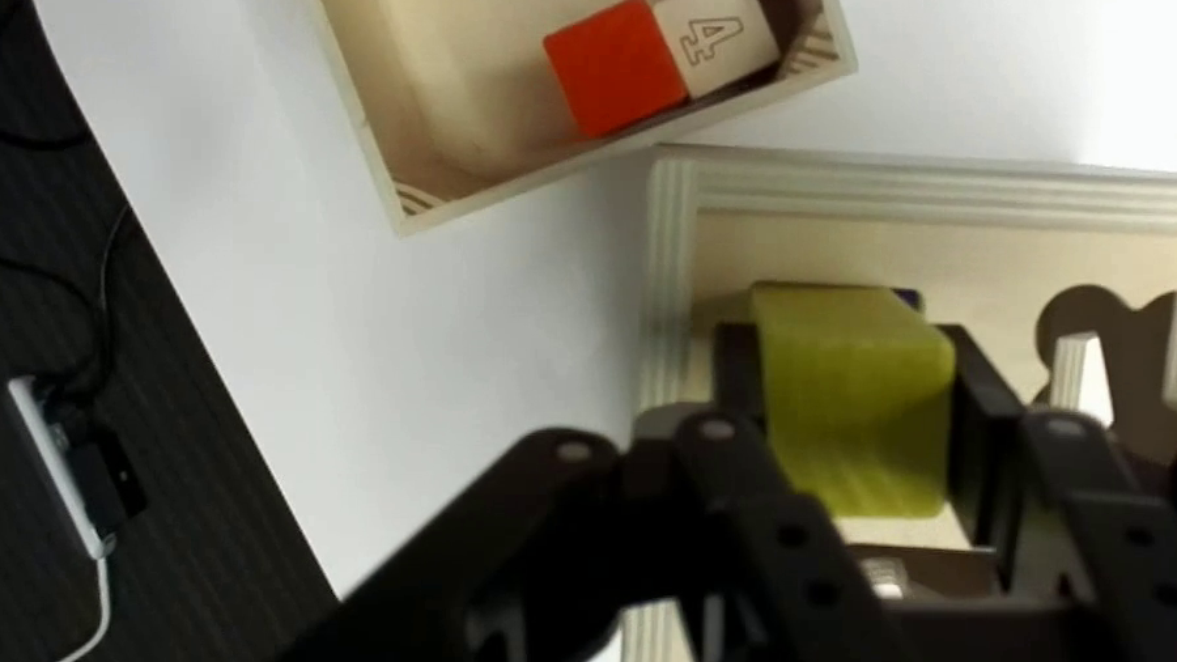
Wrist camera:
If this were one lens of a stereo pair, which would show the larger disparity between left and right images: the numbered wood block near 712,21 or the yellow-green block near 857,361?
the yellow-green block
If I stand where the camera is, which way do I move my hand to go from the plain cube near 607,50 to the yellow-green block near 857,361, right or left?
right
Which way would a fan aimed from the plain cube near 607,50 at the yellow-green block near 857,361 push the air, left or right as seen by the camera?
right
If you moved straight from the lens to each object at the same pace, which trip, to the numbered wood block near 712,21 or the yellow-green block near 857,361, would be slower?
the numbered wood block
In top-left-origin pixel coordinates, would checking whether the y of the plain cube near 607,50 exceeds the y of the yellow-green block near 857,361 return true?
no
